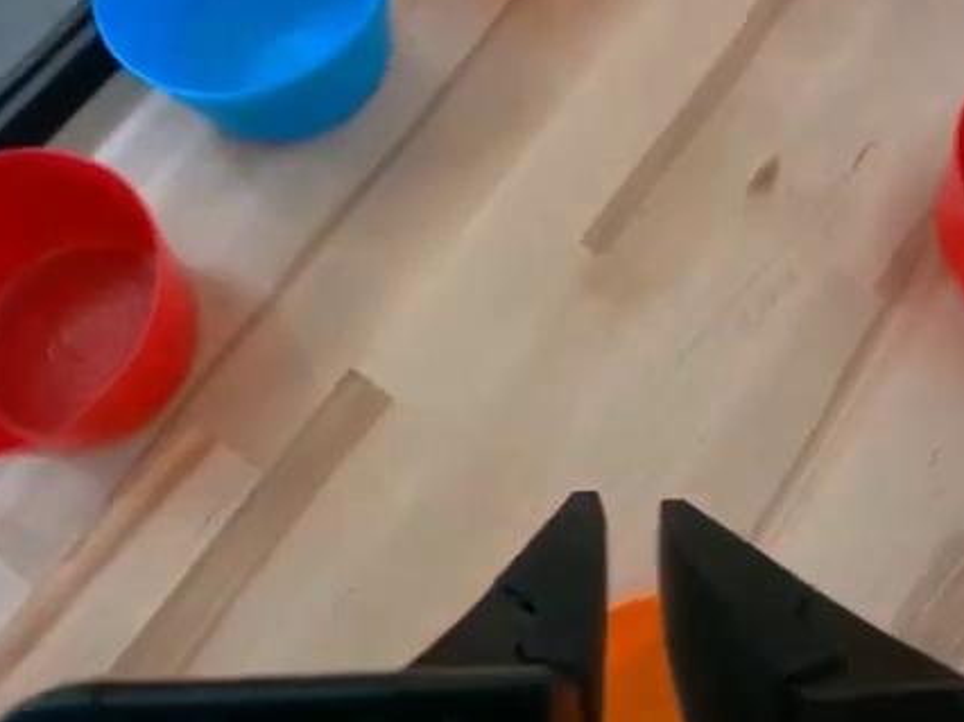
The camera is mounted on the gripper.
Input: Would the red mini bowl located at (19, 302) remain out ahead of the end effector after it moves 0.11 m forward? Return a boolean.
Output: true
